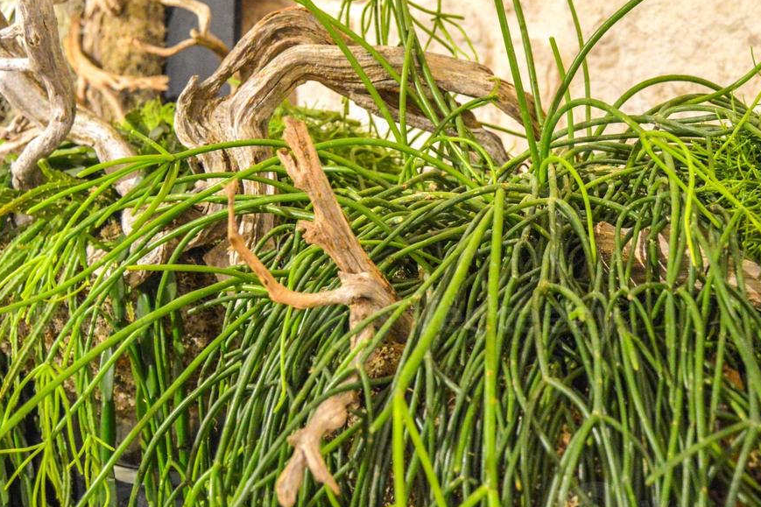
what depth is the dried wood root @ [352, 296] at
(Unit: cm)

67.2 centimeters

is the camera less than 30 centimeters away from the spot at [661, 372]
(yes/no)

No

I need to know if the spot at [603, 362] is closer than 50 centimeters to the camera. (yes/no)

No

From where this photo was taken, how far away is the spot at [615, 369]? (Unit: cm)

62.4 centimeters

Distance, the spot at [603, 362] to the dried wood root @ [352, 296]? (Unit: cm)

16.8 centimeters

